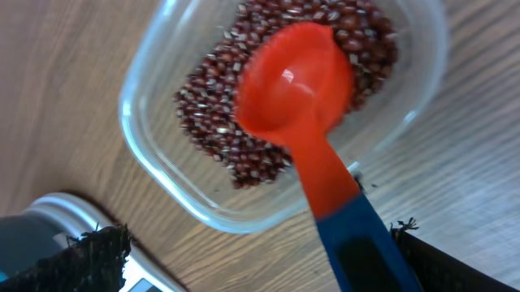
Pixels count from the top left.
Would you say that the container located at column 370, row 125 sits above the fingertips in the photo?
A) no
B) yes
B) yes
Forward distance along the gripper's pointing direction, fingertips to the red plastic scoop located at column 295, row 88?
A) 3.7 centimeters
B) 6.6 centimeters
B) 6.6 centimeters
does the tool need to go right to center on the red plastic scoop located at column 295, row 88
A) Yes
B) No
A) Yes
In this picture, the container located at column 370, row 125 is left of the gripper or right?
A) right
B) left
A) right
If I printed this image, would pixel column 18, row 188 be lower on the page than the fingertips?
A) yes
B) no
B) no
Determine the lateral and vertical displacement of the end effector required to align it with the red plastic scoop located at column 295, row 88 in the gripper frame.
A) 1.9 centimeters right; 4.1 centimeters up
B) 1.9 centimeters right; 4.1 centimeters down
A) 1.9 centimeters right; 4.1 centimeters up
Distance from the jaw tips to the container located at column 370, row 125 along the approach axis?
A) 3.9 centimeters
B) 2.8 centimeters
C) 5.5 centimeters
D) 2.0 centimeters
A) 3.9 centimeters
